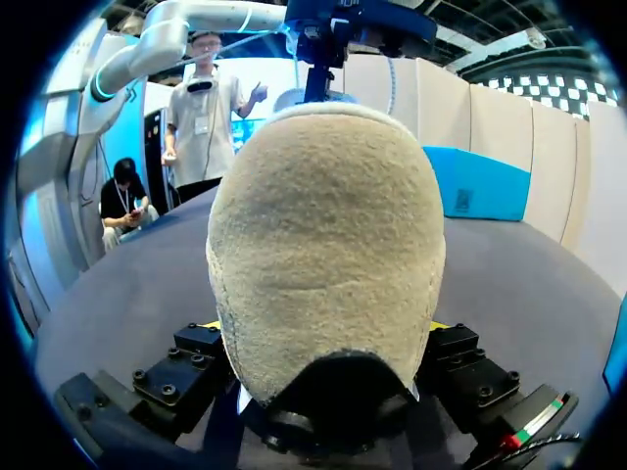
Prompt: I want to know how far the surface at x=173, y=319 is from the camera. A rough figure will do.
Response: 13 centimetres or so.

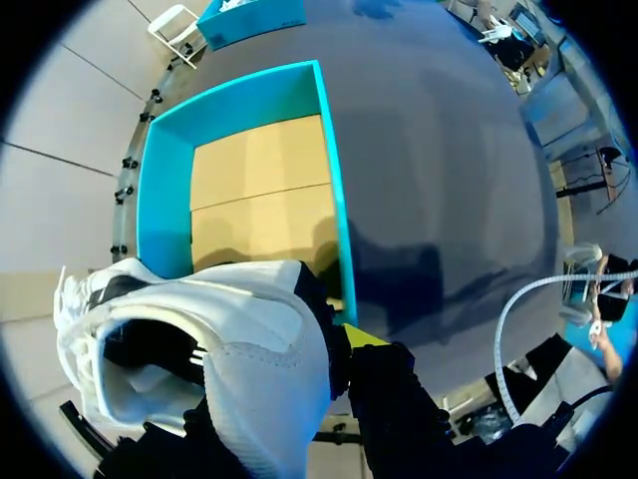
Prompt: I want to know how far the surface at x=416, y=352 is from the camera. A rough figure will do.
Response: 32 centimetres or so.

